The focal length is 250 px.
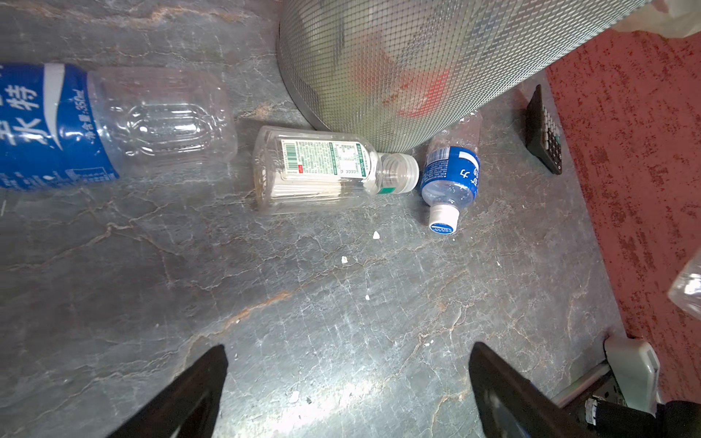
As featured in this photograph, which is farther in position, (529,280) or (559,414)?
(529,280)

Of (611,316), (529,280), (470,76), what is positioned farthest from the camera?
(611,316)

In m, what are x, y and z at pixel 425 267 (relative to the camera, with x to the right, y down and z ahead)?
(0.094, 0.056, 0.299)

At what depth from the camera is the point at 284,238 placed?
22.8 cm

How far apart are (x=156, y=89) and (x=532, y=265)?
520mm

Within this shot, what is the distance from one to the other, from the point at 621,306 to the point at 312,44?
0.82 m

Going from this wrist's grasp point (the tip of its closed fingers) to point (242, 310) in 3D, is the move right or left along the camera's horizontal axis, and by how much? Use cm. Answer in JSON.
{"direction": "left", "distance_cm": 8.4}

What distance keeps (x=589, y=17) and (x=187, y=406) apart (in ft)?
0.79

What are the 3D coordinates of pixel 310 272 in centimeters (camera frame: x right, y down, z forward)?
(-3.5, 4.9, 23.2)

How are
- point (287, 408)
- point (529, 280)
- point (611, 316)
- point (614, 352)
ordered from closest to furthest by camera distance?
point (287, 408) → point (529, 280) → point (614, 352) → point (611, 316)

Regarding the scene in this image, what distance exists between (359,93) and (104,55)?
0.670ft

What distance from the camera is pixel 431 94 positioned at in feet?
0.64

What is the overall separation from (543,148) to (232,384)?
23.54 inches

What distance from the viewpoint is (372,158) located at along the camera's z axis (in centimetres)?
22.2

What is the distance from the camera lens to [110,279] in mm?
167

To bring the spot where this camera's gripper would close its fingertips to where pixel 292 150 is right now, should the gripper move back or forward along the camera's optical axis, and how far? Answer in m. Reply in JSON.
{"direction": "forward", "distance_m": 0.091}

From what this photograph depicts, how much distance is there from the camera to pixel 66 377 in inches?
5.82

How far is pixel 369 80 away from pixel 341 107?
1.55 inches

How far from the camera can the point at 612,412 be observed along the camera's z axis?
0.34 m

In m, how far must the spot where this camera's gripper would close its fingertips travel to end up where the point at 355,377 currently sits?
0.16

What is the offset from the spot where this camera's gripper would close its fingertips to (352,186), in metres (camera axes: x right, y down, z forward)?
(0.005, -0.076, 0.116)

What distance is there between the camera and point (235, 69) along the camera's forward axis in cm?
24.3

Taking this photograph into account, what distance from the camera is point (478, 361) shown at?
88 mm

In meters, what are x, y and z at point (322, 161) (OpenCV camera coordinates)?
(-0.020, -0.042, 0.195)

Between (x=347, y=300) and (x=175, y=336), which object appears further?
(x=347, y=300)

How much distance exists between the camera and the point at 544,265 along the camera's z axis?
426 millimetres

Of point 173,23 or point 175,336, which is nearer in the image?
point 175,336
